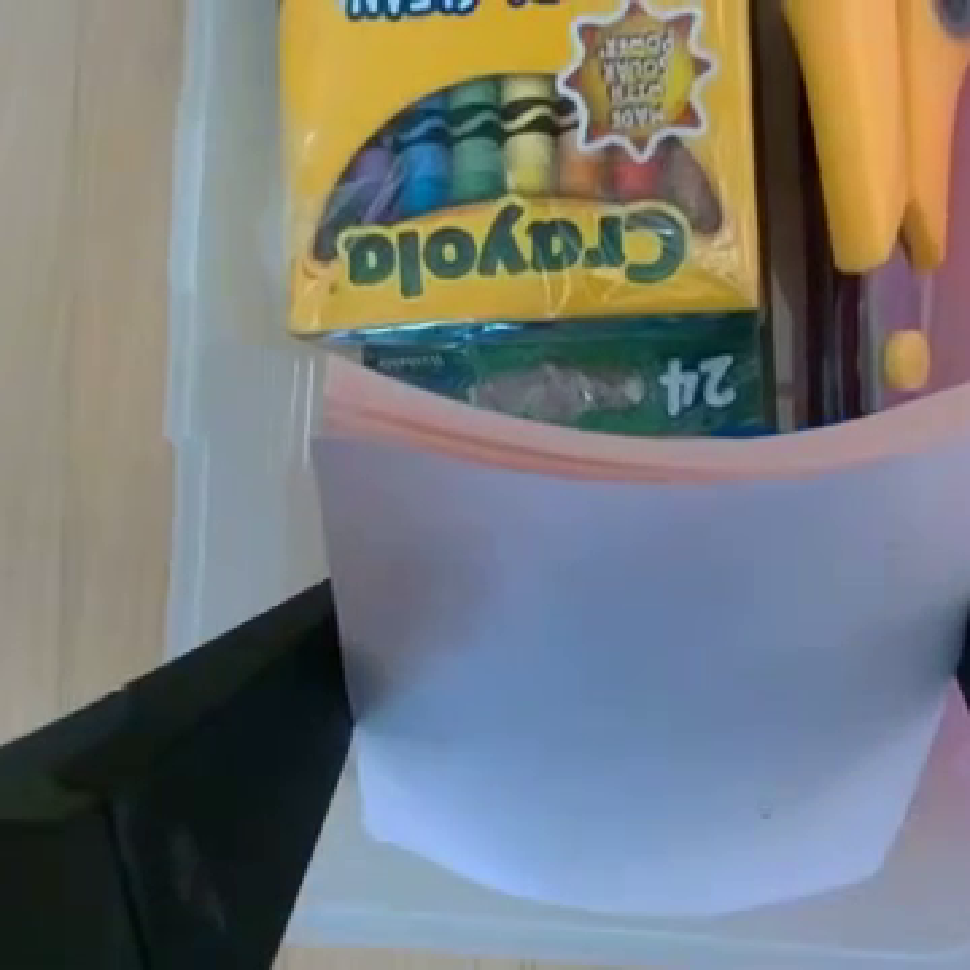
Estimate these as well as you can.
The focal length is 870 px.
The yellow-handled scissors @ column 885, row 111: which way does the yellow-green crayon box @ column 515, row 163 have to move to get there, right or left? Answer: Right.
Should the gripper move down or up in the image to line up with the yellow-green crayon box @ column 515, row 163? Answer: Up.
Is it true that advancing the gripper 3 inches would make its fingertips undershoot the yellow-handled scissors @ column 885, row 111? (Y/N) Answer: N.
